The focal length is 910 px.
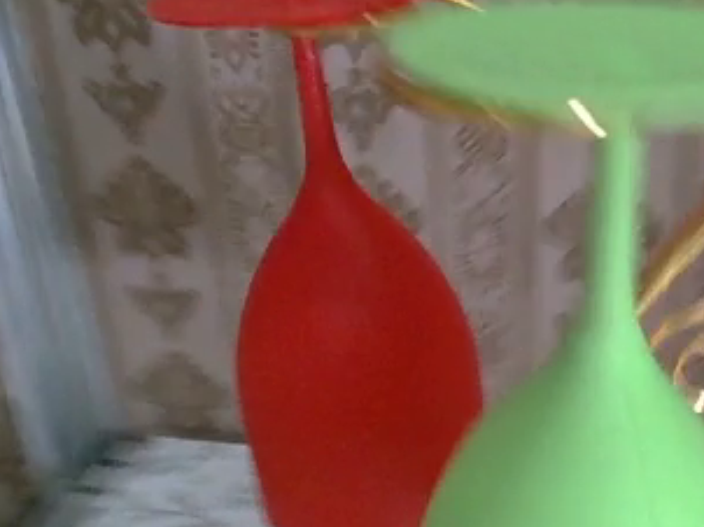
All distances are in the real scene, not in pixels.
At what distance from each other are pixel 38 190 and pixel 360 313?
388mm

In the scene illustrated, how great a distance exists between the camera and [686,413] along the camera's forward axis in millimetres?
162

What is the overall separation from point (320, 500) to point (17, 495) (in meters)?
0.410

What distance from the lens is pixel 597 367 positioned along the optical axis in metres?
0.157

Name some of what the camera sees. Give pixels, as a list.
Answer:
- red glass [348, 381]

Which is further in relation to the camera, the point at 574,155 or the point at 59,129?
the point at 59,129

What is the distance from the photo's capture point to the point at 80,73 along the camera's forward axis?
0.568 metres

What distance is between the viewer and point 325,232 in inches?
10.37

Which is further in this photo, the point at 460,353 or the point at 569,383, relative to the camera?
the point at 460,353

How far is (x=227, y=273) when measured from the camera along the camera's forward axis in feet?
1.970

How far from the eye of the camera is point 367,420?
0.891 ft

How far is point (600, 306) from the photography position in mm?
153

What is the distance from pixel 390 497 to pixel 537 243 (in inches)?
11.13

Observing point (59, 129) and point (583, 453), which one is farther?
point (59, 129)

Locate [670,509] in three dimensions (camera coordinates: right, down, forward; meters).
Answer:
(0.057, 0.044, 0.154)

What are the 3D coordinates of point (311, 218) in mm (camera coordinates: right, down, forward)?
(-11, -13, 264)

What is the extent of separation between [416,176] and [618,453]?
1.285 ft

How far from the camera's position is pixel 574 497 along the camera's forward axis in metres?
0.154
